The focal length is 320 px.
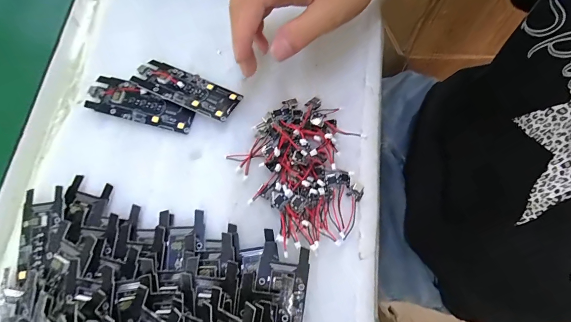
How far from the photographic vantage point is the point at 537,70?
1.175 feet

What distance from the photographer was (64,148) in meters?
0.29

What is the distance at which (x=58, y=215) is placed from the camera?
26.0 centimetres

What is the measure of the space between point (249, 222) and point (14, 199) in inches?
8.34

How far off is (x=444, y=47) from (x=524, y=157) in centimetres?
29.6

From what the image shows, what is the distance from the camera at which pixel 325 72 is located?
307 millimetres

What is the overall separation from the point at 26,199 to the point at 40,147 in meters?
0.06

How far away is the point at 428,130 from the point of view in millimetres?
443

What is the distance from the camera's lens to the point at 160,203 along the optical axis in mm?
272

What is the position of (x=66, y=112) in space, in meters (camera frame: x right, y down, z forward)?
(-0.204, -0.045, 0.300)

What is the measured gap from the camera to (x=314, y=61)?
308 millimetres

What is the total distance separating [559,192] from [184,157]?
12.22 inches

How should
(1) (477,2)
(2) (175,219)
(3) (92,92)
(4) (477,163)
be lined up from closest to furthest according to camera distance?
(2) (175,219), (3) (92,92), (4) (477,163), (1) (477,2)

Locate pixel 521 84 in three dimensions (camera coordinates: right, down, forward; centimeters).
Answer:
(27.2, -8.8, 37.2)

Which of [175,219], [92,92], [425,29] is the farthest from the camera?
[425,29]

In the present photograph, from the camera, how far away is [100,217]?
26.3cm

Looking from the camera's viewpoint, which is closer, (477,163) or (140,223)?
(140,223)

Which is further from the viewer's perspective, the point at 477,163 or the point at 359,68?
the point at 477,163

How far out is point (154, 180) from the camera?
280 mm

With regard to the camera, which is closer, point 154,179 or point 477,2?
point 154,179

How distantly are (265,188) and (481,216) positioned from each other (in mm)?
331

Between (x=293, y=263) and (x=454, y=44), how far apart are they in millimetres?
560

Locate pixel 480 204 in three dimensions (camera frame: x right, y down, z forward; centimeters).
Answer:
(26.3, 5.8, 43.6)
